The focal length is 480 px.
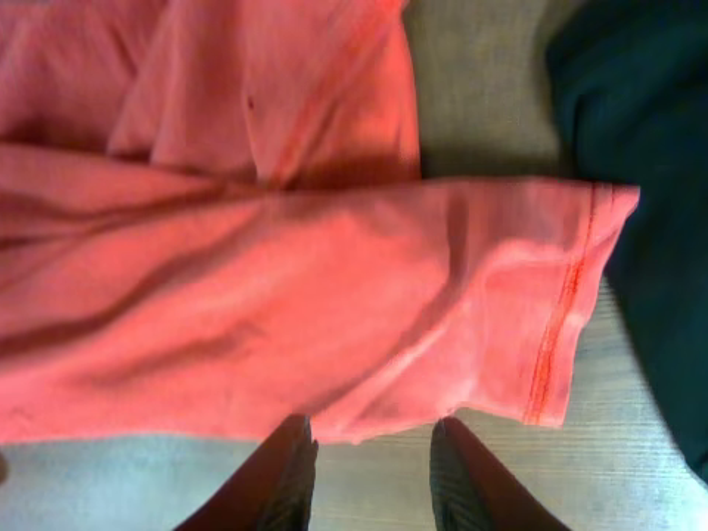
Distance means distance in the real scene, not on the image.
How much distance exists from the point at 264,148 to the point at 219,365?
103 millimetres

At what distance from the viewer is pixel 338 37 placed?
0.586ft

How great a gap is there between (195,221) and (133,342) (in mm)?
71

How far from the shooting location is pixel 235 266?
8.18 inches

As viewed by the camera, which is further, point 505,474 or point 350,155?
point 350,155

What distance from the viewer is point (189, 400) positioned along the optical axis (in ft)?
0.775

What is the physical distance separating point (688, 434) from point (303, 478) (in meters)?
0.157

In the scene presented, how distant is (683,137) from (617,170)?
0.021m

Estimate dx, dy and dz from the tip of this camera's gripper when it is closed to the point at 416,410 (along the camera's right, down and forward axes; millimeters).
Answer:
(23, 26, 103)

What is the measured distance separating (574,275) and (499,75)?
79mm

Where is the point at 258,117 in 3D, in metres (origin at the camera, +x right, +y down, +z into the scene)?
(-0.039, -0.060, 0.196)

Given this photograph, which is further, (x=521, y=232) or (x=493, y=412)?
(x=493, y=412)

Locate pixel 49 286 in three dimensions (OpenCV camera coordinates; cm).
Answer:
(-15.6, 1.1, 24.9)

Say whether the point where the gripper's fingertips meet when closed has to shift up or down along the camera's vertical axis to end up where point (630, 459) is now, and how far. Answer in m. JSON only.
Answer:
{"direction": "down", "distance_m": 0.042}

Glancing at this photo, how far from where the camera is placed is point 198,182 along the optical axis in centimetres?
21.6

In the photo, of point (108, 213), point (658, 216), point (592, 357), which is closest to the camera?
point (658, 216)

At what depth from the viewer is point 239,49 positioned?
0.194 metres

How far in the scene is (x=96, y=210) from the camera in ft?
0.768

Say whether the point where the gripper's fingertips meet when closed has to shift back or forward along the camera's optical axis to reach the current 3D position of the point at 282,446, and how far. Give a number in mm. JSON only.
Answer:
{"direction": "back", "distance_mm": 17}

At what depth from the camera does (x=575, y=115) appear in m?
0.162

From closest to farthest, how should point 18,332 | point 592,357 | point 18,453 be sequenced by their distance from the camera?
point 592,357 → point 18,332 → point 18,453

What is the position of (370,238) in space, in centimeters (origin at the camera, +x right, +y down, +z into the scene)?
(0.7, -1.1, 18.6)

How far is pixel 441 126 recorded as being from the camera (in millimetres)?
188

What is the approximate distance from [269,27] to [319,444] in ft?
0.612

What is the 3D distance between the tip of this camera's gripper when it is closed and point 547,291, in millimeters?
105

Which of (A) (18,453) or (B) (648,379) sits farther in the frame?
(A) (18,453)

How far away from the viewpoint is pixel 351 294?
196 millimetres
